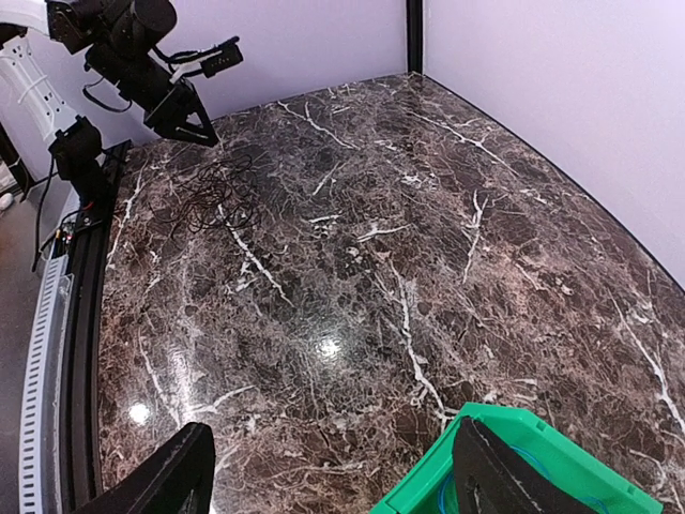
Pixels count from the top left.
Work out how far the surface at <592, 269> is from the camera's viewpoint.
Maybe 37.3cm.

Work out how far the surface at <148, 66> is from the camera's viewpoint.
Maybe 35.8cm.

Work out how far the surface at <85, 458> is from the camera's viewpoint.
Maybe 27.6cm.

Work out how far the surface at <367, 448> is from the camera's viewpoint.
Maybe 28.1cm.

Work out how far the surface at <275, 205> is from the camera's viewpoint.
Maybe 50.5cm.

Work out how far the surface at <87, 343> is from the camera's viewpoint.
Maybe 37.4cm.

